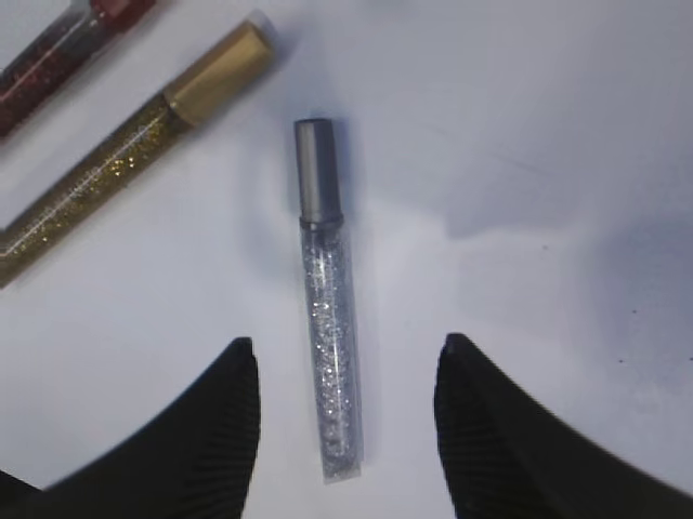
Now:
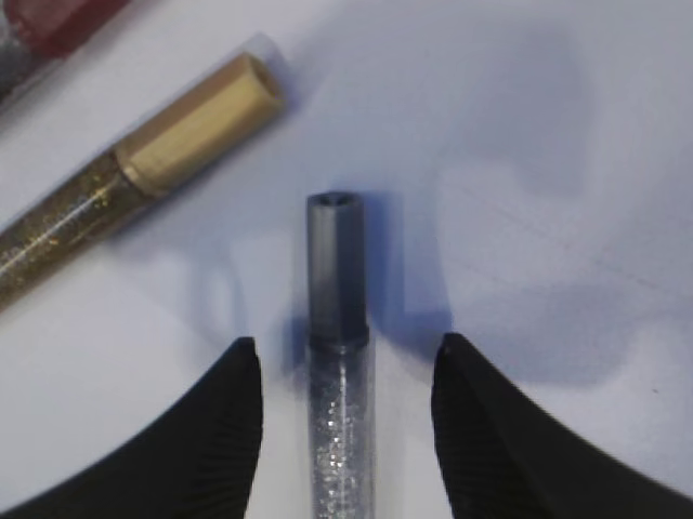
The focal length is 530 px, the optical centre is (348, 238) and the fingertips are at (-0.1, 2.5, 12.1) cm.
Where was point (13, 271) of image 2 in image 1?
[93, 186]
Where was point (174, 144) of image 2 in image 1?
[205, 84]
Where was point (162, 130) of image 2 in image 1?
[196, 75]
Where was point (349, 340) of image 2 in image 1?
[330, 220]
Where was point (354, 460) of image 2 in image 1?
[339, 311]
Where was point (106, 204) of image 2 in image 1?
[158, 132]
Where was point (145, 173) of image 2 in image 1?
[185, 106]
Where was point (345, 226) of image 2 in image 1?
[321, 135]
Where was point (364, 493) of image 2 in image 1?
[348, 340]
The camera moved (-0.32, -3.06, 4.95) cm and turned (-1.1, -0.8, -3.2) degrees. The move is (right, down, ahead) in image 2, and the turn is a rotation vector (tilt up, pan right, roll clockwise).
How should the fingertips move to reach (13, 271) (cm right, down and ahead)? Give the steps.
Same point in image 1: (93, 186)
Lens distortion: small
Corrected for the turn = (93, 186) rotated by (1.1, 0.8, 3.2) degrees = (105, 162)
Parallax in y = 162 - 271 = -109 px
Pixels from centre = 162 - 238 = -76 px
Depth = (focal length * move down - pixels from centre * move ahead) / parallax = (530 * (-3.06) - (-76) * 4.95) / (-109) = (-1621.8 - (-376.2)) / (-109) = -1245.6 / (-109) = 11.4 cm
Right of the camera = (x - centre x) * depth / focal length = (13 - 348) * 11.4 / 530 = -7.2 cm
Down from the camera = (y - centre y) * depth / focal length = (271 - 238) * 11.4 / 530 = 0.7 cm
Offset = (right, down, depth) - fingertips = (-7.2, 0.7, 11.4) - (-0.1, 2.5, 12.1) = (-7.1, -1.8, -0.7) cm
Between the fingers? no
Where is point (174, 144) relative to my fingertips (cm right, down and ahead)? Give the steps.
Same point in image 1: (205, 84)
Lens distortion: small
Corrected for the turn = (205, 84) rotated by (1.1, 0.8, 3.2) degrees = (221, 66)
Parallax in y = 66 - 144 = -78 px
Pixels from centre = 66 - 238 = -172 px
Depth = (focal length * move down - pixels from centre * move ahead) / parallax = (530 * (-3.06) - (-172) * 4.95) / (-78) = (-1621.8 - (-851.4)) / (-78) = -770.4 / (-78) = 9.9 cm
Right of the camera = (x - centre x) * depth / focal length = (174 - 348) * 9.9 / 530 = -3.3 cm
Down from the camera = (y - centre y) * depth / focal length = (144 - 238) * 9.9 / 530 = -1.8 cm
Offset = (right, down, depth) - fingertips = (-3.3, -1.8, 9.9) - (-0.1, 2.5, 12.1) = (-3.2, -4.3, -2.2) cm
Between the fingers? no
